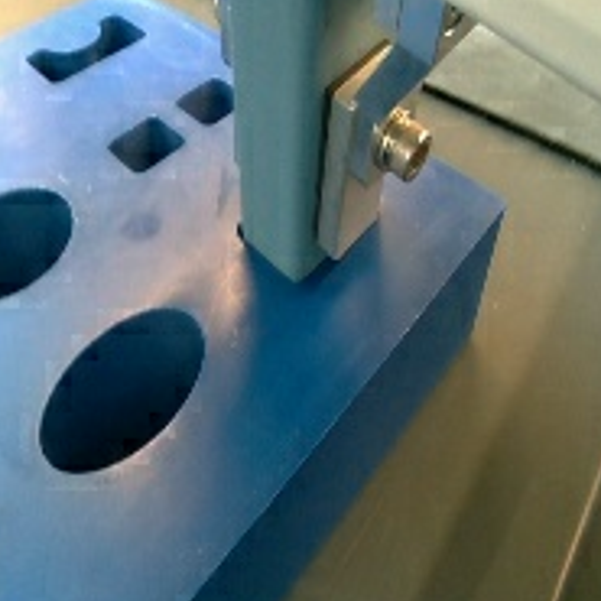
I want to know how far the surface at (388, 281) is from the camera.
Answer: 15.2 cm
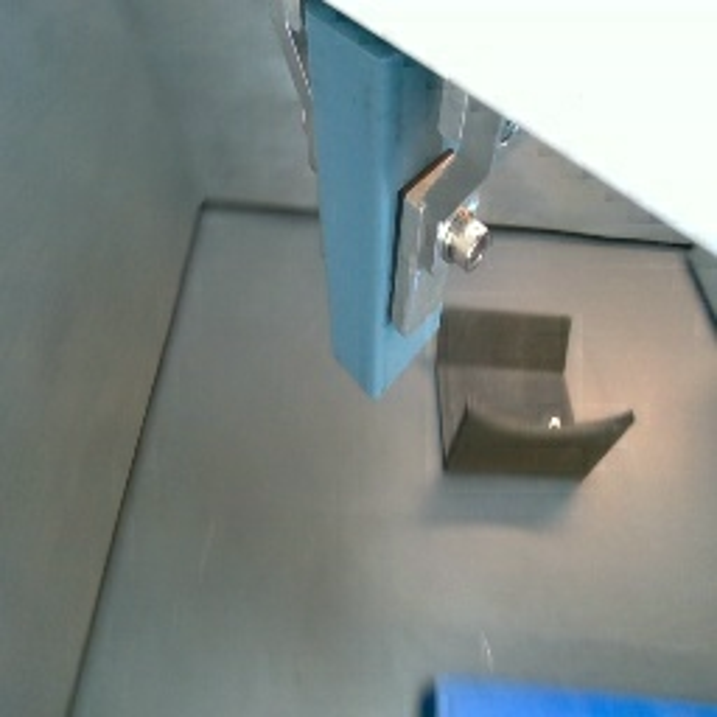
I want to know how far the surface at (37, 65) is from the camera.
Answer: 33.9 cm
